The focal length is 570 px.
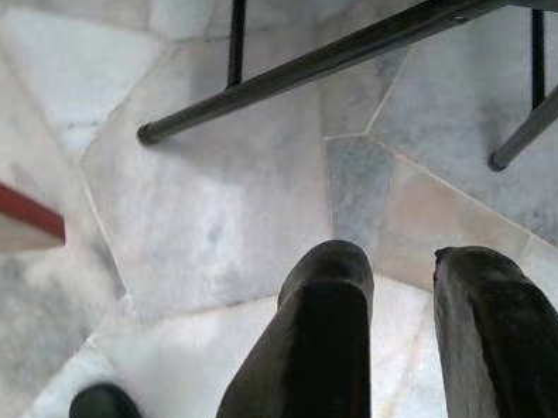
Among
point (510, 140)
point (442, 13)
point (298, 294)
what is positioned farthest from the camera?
point (510, 140)

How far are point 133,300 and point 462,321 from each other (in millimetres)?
618

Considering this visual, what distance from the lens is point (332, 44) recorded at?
0.421m

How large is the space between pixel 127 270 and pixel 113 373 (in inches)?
4.54

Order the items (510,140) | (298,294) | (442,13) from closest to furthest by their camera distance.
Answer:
(298,294)
(442,13)
(510,140)

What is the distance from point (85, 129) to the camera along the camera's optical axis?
0.677 metres

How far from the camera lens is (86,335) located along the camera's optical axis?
65.1 cm

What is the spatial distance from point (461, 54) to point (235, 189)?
333 millimetres

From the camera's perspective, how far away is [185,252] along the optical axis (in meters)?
0.667

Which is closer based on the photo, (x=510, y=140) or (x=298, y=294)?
(x=298, y=294)

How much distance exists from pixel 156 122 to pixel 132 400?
30.9 cm

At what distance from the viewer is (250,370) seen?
6.8 centimetres

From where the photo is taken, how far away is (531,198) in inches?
27.30

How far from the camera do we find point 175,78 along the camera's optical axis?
0.687m

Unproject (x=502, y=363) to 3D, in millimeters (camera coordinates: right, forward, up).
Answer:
(25, 61, -17)

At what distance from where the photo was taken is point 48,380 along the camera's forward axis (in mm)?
644

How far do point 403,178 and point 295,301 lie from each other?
2.072ft

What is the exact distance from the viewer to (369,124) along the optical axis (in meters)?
0.690

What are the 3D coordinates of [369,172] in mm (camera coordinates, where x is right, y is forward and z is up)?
(112, 684, 45)

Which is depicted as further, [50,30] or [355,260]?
[50,30]

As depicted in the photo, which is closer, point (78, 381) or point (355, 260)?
point (355, 260)

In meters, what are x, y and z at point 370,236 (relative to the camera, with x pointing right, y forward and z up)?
(0.113, 0.677, -0.032)

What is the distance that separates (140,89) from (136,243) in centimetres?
17.9
